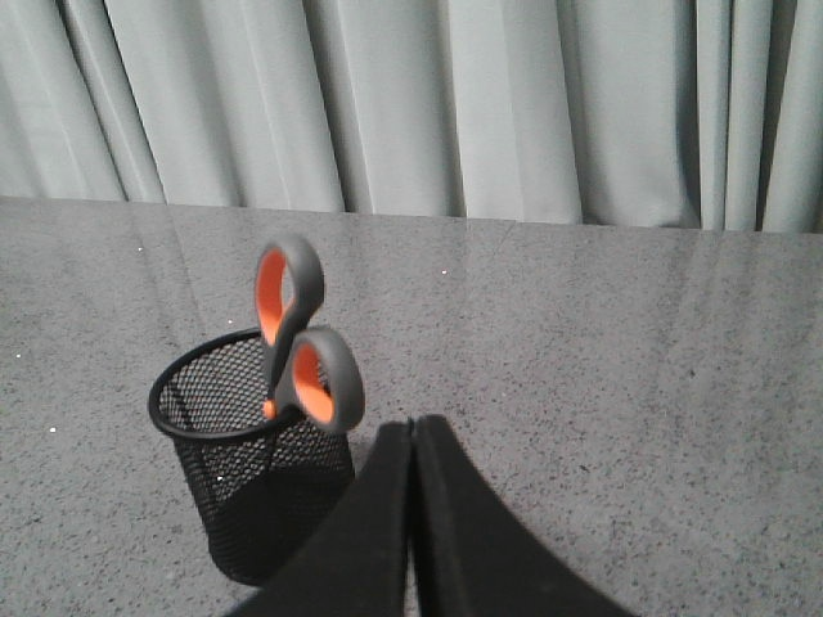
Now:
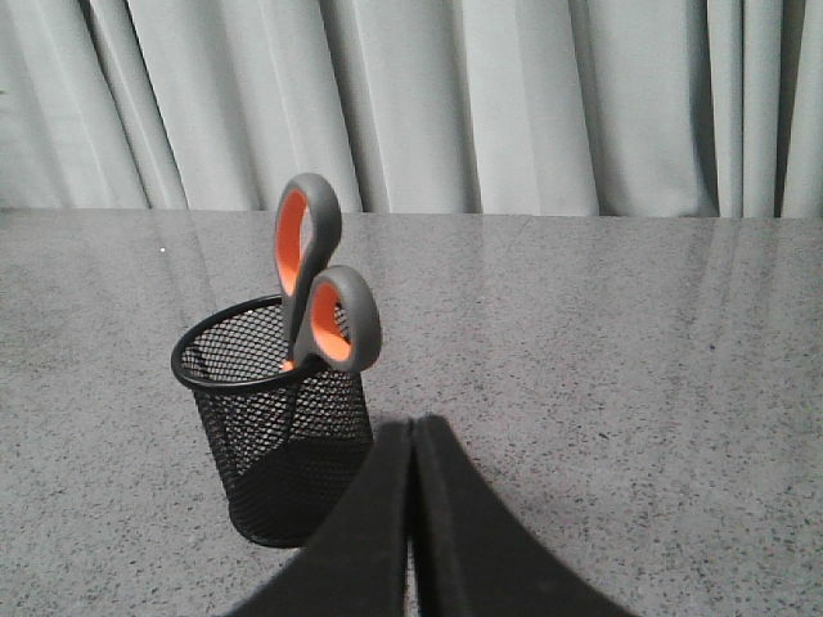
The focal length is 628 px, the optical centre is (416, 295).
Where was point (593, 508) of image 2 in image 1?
[573, 547]
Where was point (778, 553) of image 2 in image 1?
[753, 598]
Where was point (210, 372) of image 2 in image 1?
[188, 408]
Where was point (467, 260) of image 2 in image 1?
[450, 269]
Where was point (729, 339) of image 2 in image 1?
[709, 365]
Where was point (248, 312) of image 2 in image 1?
[228, 346]
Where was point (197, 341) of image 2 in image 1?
[175, 378]
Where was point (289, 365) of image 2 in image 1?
[271, 407]
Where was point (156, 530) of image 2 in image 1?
[134, 564]
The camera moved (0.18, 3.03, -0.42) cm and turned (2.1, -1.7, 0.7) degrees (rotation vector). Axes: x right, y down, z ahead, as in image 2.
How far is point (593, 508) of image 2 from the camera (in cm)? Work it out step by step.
Same point in image 1: (573, 547)
Lens distortion: small
Without the rotation = (573, 547) rotated by (-2.1, 1.7, -0.7) degrees = (599, 574)
Disparity in y = 574 - 508 = 66 px
Pixels from centre = 574 - 295 = 279 px
Depth = (focal length * move down - pixels from centre * move ahead) / disparity = (628 * 3.03 - 279 * (-0.42)) / 66 = (1902.84 - (-117.18)) / 66 = 2020.02 / 66 = 30.6 cm
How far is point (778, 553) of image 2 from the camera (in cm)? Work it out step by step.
Same point in image 1: (753, 598)
Lens distortion: small
Without the rotation = (753, 598) rotated by (-2.1, 1.7, -0.7) degrees = (788, 628)
Disparity in y = 628 - 553 = 75 px
Pixels from centre = 628 - 295 = 333 px
Depth = (focal length * move down - pixels from centre * move ahead) / disparity = (628 * 3.03 - 333 * (-0.42)) / 75 = (1902.84 - (-139.86)) / 75 = 2042.7 / 75 = 27.2 cm
